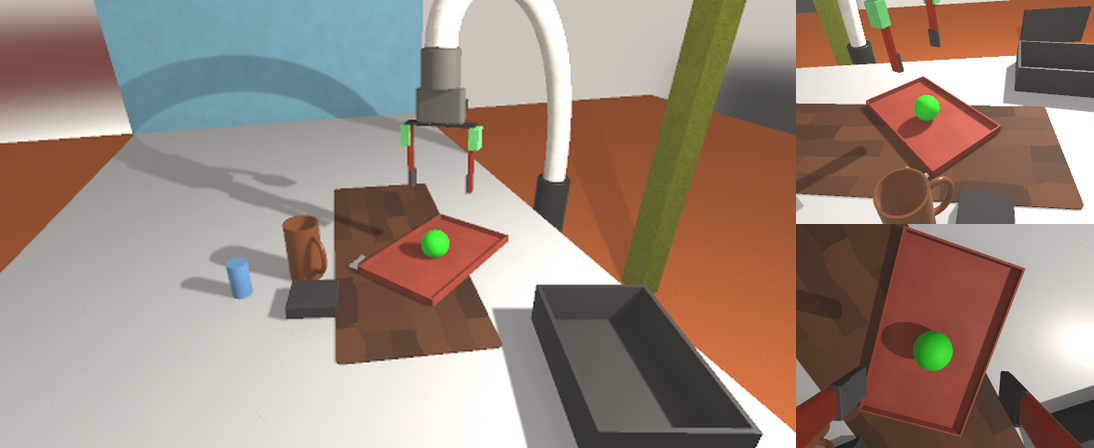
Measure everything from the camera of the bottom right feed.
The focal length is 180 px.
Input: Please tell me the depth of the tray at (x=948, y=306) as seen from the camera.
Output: 275 mm.
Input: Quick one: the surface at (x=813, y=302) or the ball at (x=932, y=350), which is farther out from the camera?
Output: The surface at (x=813, y=302).
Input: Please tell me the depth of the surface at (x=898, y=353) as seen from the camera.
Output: 288 mm.
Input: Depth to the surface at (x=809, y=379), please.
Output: 299 mm.
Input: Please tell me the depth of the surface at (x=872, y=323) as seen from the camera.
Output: 280 mm.
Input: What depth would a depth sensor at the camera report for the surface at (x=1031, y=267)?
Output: 271 mm.
